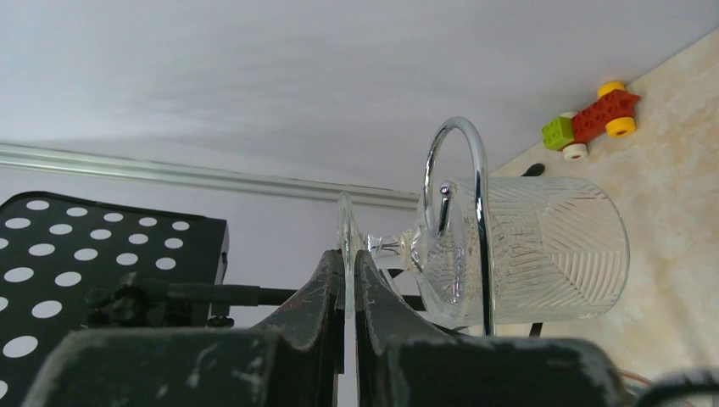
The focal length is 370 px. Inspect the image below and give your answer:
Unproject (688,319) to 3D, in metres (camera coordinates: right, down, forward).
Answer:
(0.310, 0.107, 0.342)

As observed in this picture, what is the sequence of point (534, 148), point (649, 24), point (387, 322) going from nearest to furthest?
point (387, 322) < point (649, 24) < point (534, 148)

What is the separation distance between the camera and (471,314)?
5.54 inches

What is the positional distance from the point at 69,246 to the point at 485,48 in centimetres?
52.7

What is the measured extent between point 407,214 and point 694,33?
52.3cm

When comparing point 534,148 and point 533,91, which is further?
point 534,148

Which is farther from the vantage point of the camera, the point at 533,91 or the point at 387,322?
the point at 533,91

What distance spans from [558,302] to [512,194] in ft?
0.15

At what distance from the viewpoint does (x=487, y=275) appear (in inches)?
5.52

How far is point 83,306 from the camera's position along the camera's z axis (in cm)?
37.0

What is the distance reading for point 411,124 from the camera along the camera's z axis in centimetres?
53.3

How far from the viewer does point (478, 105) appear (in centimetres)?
48.5

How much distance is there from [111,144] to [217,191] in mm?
183

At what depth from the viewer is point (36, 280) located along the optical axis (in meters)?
0.38

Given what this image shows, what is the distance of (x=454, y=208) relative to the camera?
150 millimetres

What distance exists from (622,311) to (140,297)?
20.00 inches

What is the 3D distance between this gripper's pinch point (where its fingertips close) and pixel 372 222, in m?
0.61

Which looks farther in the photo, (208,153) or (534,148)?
(208,153)

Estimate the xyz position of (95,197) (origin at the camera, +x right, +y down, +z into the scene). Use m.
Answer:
(-0.454, -0.014, 0.623)

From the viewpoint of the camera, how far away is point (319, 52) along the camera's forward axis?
15.74 inches

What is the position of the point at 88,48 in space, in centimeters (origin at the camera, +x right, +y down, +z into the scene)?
(-29.6, -17.2, 39.5)

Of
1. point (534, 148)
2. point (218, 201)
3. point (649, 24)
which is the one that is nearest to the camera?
point (649, 24)

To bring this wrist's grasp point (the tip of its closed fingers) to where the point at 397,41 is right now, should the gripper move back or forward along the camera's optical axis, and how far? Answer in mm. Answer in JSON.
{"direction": "forward", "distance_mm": 235}

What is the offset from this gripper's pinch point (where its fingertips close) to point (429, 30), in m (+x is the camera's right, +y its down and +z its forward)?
(0.075, -0.197, 0.220)

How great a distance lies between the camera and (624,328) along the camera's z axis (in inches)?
15.67

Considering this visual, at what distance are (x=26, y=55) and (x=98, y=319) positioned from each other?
0.30 m

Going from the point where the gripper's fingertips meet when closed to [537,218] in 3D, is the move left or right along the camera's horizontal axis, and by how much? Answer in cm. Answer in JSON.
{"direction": "right", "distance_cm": 7.6}
